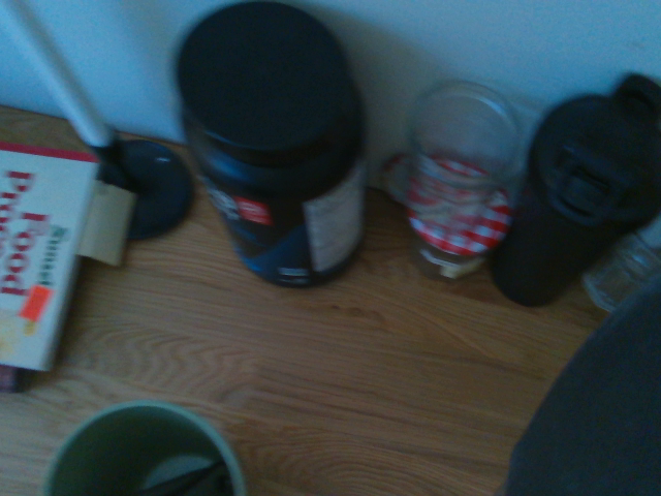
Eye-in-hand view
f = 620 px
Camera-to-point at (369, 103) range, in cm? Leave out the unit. 49.3
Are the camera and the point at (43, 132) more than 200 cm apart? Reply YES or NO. NO
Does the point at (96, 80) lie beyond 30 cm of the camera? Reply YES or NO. YES
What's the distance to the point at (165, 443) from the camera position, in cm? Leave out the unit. 48.3
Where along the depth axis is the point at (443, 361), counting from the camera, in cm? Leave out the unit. 55.4
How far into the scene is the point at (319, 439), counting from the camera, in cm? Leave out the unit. 52.9
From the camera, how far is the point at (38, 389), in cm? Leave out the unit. 53.8
